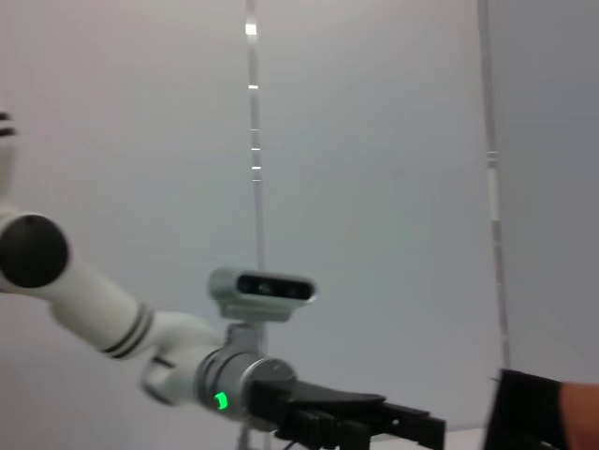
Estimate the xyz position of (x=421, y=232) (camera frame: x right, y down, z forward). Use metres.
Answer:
(0.191, 0.009, 0.933)

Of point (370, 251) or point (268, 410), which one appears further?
point (370, 251)

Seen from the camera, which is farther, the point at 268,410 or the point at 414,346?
the point at 414,346

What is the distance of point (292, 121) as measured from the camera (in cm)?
88.8

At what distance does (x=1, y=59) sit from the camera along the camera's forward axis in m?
0.80

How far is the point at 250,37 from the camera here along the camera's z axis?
0.88 meters

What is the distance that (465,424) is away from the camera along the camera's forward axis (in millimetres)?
935

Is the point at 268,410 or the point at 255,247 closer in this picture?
the point at 268,410

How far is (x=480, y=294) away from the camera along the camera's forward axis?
95.4 cm

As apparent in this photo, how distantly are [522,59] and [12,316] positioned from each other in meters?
0.84

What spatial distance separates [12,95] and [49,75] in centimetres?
5.6

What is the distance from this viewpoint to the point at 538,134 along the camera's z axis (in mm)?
893

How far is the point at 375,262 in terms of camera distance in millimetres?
910

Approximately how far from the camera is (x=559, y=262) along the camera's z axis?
88.8 centimetres

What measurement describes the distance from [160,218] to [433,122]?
470 mm

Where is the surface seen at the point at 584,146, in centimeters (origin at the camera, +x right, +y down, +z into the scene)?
(40.5, -11.6, 83.2)

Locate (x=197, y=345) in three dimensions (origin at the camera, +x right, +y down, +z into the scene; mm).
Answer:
(-109, 120, 572)

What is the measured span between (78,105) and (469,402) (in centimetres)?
76.3

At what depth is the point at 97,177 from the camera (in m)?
0.82

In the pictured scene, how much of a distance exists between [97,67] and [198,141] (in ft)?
0.57
